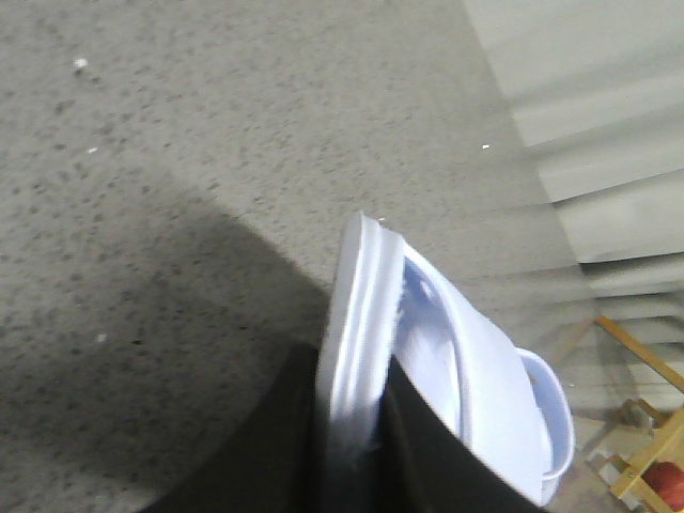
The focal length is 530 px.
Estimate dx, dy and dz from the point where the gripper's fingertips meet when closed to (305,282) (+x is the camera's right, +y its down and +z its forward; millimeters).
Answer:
(-18, -10, 136)

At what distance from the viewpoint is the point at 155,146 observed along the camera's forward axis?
191 mm

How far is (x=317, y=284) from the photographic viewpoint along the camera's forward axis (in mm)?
262

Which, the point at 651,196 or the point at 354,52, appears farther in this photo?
the point at 651,196

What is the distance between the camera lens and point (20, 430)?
5.55 inches

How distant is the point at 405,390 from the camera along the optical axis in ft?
0.303

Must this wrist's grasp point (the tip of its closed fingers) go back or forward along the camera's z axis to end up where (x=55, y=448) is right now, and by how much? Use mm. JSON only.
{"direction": "forward", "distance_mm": 31}

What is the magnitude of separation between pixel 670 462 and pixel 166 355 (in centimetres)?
92.4

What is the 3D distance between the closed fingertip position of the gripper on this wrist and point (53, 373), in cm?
8.8

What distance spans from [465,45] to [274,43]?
317 mm

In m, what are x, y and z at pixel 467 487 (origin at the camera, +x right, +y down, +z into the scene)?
(0.016, 0.032, 0.066)

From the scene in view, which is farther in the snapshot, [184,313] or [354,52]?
[354,52]

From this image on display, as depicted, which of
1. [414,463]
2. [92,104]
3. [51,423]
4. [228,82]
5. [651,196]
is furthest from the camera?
[651,196]

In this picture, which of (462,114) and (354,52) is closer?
(354,52)

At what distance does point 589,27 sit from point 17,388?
0.599 m

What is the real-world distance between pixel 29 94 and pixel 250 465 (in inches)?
5.40

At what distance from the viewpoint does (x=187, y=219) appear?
0.649 feet

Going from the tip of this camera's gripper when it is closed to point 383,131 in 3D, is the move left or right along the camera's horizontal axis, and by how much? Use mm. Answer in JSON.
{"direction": "right", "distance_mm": 27}

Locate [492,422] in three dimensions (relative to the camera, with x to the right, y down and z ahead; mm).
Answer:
(38, 48, 135)

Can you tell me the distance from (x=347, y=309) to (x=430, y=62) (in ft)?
1.248

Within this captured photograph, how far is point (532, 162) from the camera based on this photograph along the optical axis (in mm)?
702

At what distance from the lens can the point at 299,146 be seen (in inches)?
10.46

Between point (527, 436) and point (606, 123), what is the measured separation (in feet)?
1.909

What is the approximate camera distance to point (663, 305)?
0.990m

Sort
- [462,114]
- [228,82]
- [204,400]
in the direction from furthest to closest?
1. [462,114]
2. [228,82]
3. [204,400]

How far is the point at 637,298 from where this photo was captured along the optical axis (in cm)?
99.3

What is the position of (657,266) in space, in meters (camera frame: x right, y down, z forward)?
(0.537, 0.054, 0.906)
